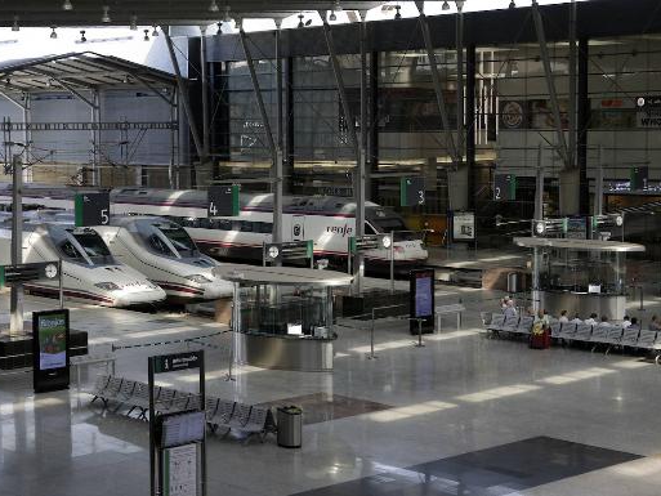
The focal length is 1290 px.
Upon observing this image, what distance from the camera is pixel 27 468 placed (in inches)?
693

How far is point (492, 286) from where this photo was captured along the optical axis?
3955cm

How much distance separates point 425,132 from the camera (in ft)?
176

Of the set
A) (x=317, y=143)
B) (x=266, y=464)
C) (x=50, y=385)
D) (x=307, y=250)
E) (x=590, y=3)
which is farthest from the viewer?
(x=317, y=143)

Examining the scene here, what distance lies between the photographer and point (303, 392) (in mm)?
23307

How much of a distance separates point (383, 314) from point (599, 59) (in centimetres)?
2003

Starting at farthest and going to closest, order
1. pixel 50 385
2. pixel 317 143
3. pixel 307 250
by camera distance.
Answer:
pixel 317 143, pixel 307 250, pixel 50 385

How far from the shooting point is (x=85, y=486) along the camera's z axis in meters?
16.7

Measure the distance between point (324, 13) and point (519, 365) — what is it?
902 inches

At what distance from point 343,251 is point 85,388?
19994 millimetres

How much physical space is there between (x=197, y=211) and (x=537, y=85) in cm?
1414

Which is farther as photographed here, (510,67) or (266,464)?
(510,67)

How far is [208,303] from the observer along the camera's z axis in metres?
34.4

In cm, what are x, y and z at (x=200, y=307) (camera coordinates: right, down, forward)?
(-340, 155, 3365)

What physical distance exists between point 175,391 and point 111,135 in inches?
1964

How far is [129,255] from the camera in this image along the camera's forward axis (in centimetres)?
3760

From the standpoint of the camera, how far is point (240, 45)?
194 feet

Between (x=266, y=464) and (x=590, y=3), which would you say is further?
(x=590, y=3)

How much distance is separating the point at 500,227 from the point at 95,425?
110 ft

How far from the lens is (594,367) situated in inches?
1026

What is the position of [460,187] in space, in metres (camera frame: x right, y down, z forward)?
(4.87, -2.27, 48.46)

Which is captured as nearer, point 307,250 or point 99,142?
point 307,250

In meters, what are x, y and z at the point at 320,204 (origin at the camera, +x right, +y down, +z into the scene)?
(-0.35, -1.50, 44.22)
